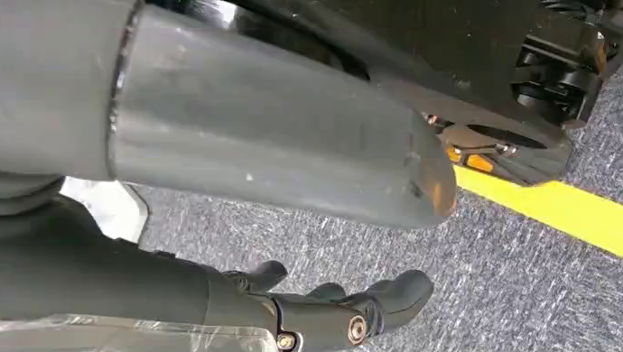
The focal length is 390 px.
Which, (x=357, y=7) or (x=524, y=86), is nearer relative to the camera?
(x=357, y=7)

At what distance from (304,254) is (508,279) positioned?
0.39 meters

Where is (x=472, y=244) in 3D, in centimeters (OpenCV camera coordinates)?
(25.0, 10.6, 59.2)

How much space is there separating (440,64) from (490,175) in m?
0.49

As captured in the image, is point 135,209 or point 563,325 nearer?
point 563,325

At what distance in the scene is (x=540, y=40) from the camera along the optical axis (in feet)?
0.56

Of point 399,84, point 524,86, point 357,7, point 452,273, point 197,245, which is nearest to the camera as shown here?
point 357,7

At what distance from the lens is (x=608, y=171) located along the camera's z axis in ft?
1.63

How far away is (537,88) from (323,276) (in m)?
0.61

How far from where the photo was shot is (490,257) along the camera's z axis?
573 millimetres

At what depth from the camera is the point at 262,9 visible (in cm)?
12.1

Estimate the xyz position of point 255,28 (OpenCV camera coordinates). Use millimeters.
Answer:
(-18, -46, 125)

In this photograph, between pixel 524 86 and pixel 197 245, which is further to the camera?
pixel 197 245

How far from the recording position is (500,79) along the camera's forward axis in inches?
6.55

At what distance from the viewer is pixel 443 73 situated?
0.499 feet

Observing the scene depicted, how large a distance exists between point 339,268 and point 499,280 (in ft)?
0.94

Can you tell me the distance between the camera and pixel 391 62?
0.14 meters

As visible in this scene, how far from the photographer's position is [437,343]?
1.988 ft

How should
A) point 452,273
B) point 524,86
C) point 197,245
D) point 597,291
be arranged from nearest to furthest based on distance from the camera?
point 524,86 < point 597,291 < point 452,273 < point 197,245

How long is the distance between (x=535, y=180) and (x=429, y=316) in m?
0.27

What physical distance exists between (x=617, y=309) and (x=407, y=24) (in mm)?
536

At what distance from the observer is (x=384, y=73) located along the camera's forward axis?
15.1 cm

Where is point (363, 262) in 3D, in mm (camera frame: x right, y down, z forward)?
(96, 158, 708)
